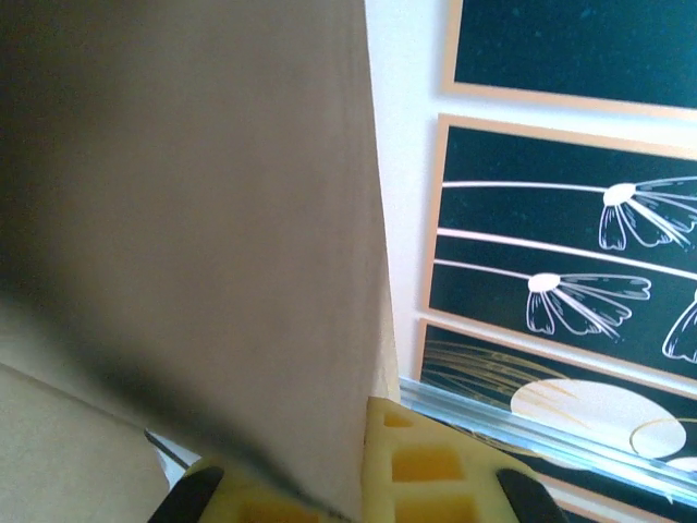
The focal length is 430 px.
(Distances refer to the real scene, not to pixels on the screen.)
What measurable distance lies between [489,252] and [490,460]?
0.476 metres

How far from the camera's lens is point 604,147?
0.374m

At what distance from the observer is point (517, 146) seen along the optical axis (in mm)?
403

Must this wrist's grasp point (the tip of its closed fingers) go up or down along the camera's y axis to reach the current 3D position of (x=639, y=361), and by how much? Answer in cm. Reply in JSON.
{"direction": "down", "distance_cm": 9.3}

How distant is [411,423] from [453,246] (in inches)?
18.61

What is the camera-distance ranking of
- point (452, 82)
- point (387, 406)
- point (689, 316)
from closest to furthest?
point (387, 406) → point (452, 82) → point (689, 316)

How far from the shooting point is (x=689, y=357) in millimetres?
520

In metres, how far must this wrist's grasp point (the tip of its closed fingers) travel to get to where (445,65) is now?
0.357

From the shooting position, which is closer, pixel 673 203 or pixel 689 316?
pixel 673 203

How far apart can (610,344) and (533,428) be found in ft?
0.967

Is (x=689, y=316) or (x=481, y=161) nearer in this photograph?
(x=481, y=161)

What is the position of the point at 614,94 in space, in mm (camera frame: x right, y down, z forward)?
(214, -135, 340)

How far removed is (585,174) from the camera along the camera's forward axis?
1.307ft

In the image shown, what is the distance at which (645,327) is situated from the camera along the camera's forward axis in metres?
0.510

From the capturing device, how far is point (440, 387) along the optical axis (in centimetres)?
81.9

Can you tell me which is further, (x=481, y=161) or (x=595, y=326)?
(x=595, y=326)

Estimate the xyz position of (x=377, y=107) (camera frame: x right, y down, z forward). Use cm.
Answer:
(3.0, -15.4, 42.4)

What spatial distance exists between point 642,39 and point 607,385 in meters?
0.488

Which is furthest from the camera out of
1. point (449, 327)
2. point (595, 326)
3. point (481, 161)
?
point (449, 327)

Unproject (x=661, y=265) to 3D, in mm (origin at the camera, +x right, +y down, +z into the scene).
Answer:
(325, 1, 439)

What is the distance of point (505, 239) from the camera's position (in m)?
0.492

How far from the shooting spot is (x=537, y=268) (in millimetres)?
507

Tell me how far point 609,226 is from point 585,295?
113 mm

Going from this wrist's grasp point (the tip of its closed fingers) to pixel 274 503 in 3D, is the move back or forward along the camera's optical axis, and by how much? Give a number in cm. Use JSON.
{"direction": "back", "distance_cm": 3.5}

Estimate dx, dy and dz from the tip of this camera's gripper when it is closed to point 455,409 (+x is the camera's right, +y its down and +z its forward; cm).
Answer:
(20.6, 24.1, 72.0)

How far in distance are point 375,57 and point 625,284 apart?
36.4cm

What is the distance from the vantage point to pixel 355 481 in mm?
61
